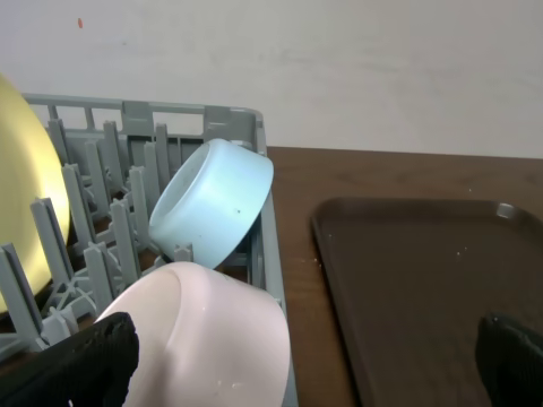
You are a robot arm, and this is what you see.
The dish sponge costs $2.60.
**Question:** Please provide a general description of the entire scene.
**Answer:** A grey plastic rack on the left holds a yellow round item, a pale blue rounded item and a pinkish-white rounded item. To the right, a dark brown tray rests on a brown surface in front of a pale wall. Black gripper tips are visible at the lower left and right edges.

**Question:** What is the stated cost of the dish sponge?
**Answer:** The dish sponge costs $2.60.

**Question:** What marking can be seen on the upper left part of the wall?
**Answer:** There is a small orange-red spot on the wall.

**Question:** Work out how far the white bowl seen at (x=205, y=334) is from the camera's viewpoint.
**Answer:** approx. 0.141 meters

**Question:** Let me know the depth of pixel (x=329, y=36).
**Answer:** approx. 0.532 meters

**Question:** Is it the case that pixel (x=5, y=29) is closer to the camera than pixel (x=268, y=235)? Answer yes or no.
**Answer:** no

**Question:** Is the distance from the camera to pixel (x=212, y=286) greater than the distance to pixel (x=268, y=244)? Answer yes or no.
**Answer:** no

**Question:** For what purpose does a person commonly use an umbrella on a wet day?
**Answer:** A person commonly uses an umbrella to stay dry in the rain.

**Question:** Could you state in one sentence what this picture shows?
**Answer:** The picture shows a grey dish rack holding pastel-coloured dishware beside a dark brown tray on a brown surface.

